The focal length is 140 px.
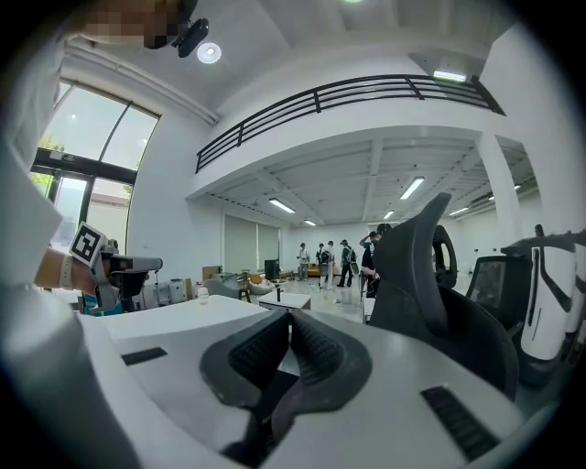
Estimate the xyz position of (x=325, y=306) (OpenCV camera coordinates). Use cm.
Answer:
(77.9, 156.9, 307.5)

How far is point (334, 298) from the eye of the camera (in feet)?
11.713

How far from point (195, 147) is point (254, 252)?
12.596ft

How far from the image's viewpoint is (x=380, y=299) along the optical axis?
15.81 inches

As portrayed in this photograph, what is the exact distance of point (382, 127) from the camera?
3.521 ft

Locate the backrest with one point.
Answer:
(420, 274)

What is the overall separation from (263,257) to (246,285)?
58.20 inches

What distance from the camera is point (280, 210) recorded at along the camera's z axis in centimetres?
497.2

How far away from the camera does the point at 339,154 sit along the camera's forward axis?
196.2cm

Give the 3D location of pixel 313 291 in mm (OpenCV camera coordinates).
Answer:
(655, 1617, 4203)

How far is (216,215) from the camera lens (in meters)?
3.537

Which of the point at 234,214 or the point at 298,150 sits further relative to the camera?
the point at 234,214

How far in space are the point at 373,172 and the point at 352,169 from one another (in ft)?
1.345

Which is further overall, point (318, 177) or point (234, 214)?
point (234, 214)

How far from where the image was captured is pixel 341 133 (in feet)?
4.121

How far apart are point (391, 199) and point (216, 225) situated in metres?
5.160

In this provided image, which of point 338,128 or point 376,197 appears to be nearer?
point 338,128

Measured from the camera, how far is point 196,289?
8.293 feet
